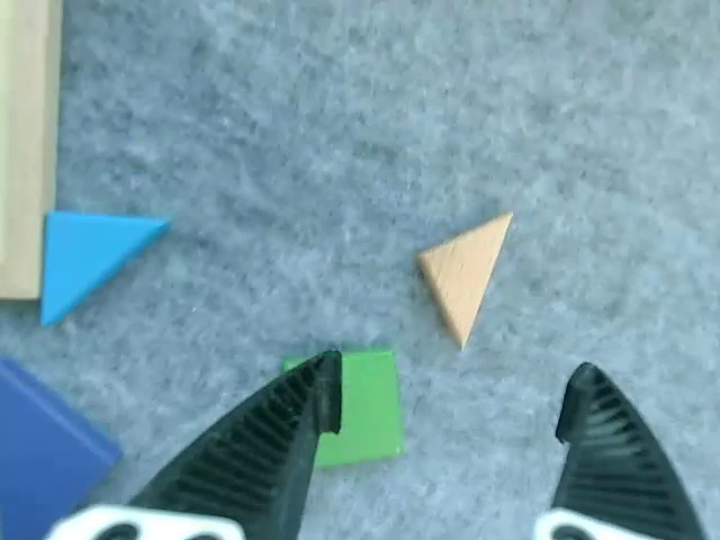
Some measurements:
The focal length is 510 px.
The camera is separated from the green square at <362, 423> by 16.4 centimeters.
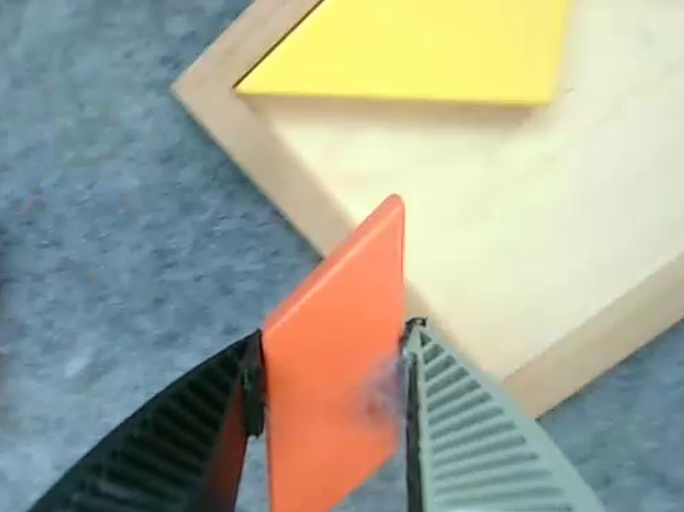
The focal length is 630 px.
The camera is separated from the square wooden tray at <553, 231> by 15.6 centimeters.
